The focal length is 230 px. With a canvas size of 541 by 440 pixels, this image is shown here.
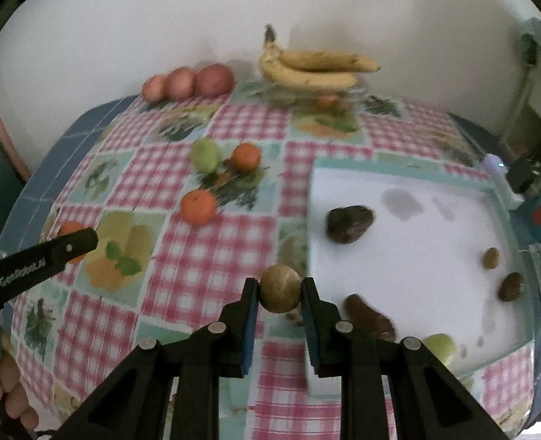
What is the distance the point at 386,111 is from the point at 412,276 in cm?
34.2

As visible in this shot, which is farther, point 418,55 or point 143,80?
point 143,80

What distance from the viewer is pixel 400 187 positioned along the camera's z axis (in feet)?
0.837

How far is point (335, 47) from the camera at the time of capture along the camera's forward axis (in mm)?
371

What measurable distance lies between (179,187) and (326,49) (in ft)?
1.368

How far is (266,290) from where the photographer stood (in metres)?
0.104

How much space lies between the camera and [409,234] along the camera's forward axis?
0.218m

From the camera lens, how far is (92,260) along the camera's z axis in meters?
0.219

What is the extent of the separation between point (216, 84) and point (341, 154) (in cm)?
29.6

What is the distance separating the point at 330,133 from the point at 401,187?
5.23 inches

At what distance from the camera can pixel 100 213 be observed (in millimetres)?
259

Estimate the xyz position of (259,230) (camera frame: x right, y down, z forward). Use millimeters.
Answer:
(-11, 11, 234)

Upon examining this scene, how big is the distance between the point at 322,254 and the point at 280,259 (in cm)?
4.1

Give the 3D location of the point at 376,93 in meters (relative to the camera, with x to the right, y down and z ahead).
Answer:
(0.238, -0.290, 0.417)

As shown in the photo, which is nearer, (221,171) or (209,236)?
(209,236)

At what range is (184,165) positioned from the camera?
0.976 feet

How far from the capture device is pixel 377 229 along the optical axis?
223 mm

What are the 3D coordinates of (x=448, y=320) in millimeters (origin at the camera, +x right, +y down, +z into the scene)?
(180, 101, 160)

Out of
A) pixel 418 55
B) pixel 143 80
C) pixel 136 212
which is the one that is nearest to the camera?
pixel 136 212

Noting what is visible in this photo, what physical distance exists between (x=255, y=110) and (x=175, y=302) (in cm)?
32.9

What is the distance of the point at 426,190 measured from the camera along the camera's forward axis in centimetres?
25.1

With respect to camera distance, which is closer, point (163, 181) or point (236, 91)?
point (163, 181)

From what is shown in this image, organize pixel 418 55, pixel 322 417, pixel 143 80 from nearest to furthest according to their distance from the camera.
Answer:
pixel 322 417
pixel 418 55
pixel 143 80
